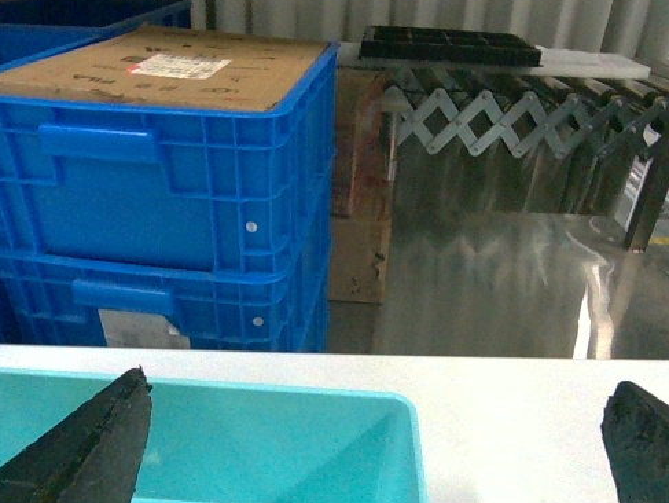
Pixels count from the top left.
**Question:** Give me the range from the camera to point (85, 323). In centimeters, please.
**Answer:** 58.2 centimeters

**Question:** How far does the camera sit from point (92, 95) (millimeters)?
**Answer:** 507 millimeters

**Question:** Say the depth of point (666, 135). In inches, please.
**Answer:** 44.4 inches

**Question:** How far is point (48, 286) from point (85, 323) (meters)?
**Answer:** 0.054 meters

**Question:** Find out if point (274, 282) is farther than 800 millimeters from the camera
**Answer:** no

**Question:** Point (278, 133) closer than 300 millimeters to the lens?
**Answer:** no

